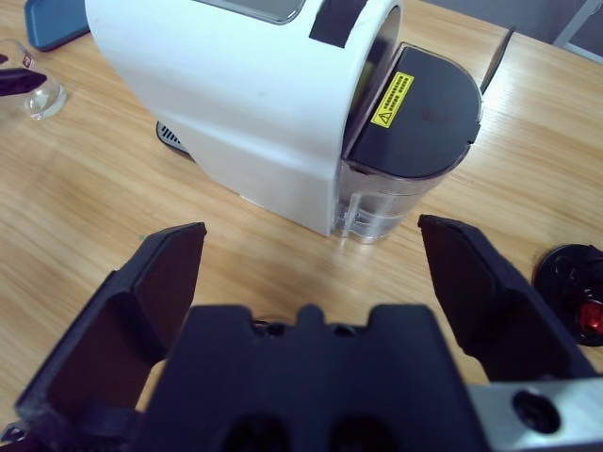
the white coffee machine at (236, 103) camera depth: 7.1 inches.
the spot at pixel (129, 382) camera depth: 3.0 inches.
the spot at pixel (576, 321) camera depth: 11.1 inches.
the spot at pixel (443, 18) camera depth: 16.7 inches.
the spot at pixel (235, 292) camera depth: 12.6 inches.
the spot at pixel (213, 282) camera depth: 12.8 inches.
